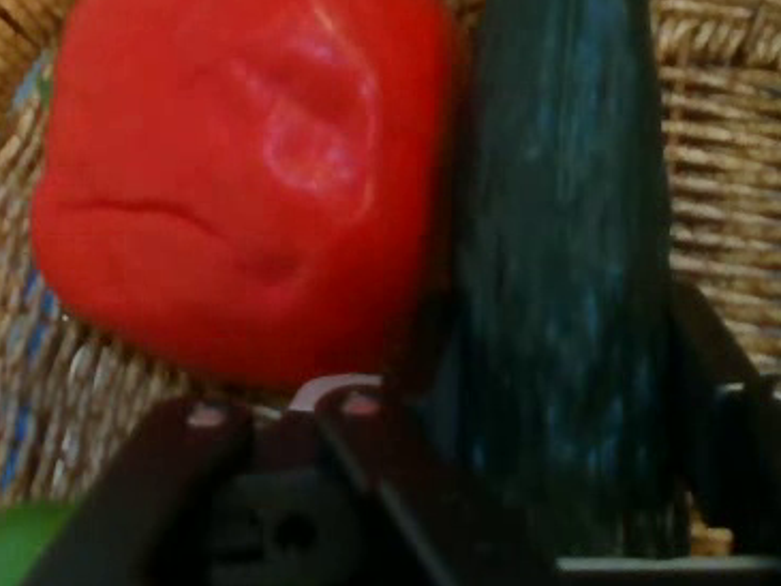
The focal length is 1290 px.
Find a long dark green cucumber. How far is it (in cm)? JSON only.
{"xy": [563, 206], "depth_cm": 16.4}
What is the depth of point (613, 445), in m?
0.16
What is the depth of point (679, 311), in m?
0.17
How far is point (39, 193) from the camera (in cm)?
19.8
